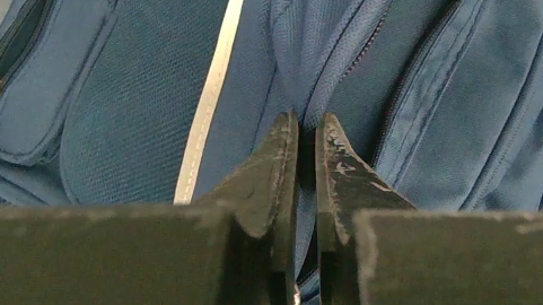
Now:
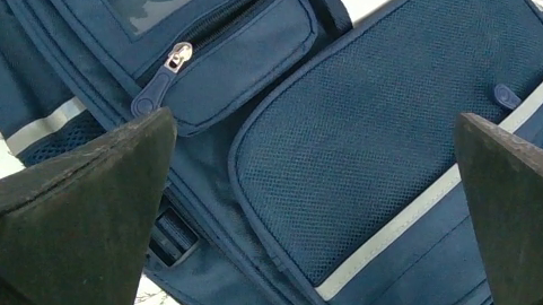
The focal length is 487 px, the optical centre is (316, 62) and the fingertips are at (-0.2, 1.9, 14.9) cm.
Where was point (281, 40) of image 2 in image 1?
[84, 23]
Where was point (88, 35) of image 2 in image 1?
out of view
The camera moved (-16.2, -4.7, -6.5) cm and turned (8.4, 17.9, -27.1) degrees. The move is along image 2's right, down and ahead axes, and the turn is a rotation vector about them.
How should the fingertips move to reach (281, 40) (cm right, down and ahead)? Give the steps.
In image 1: (84, 23)
Lens distortion: small
Corrected for the turn = (84, 23) rotated by (-8.4, -17.9, 27.1) degrees = (-91, -71)
Shift in x = -91 − 281 = -372 px
Pixels from centre = -91 − 316 = -407 px
Depth = (focal length × move right − pixels from centre × move ahead) ÷ shift = (487 × (-16.2) − (-407) × (-6.5)) ÷ (-372) = (-7889.4 − 2645.5) ÷ (-372) = -10534.9 ÷ (-372) = 28.3 cm
Right of the camera = (x − centre x) × depth ÷ focal length = (281 − 316) × 28.3 ÷ 487 = -2.0 cm
Down from the camera = (y − centre y) × depth ÷ focal length = (40 − 62) × 28.3 ÷ 487 = -1.3 cm
From the fingertips = (right, down, depth) − fingertips = (-2.0, -1.3, 28.3) − (-0.2, 1.9, 14.9) = (-1.8, -3.2, 13.4) cm
Would closing now pinch that exact spot? no
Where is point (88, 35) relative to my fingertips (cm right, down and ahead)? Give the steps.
In image 1: out of view, so can't triangulate
Depth by eye ≈ 25.3 cm
Right of the camera = (x − centre x) × depth ÷ focal length = (88 − 316) × 25.3 ÷ 487 = -11.8 cm
Down from the camera = (y − centre y) × depth ÷ focal length = (35 − 62) × 25.3 ÷ 487 = -1.4 cm
From the fingertips = (right, down, depth) − fingertips = (-11.8, -1.4, 25.3) − (-0.2, 1.9, 14.9) = (-11.6, -3.3, 10.4) cm
Would closing now pinch that exact spot? no
